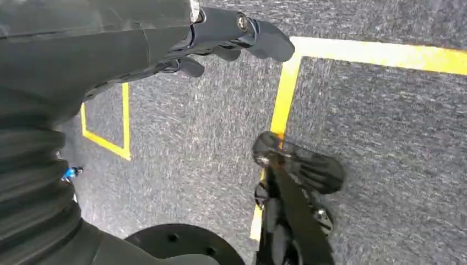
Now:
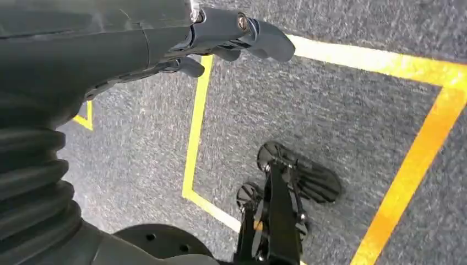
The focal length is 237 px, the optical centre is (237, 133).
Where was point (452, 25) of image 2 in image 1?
out of view
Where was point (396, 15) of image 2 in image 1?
out of view
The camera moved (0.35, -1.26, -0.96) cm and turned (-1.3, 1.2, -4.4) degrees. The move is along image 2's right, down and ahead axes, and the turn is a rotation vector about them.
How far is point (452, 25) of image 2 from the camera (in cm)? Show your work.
Match in image 1: out of view, so can't triangulate
Estimated depth ≈ 15.5 cm
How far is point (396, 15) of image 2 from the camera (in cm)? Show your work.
Match in image 1: out of view, so can't triangulate
Estimated depth ≈ 16.9 cm
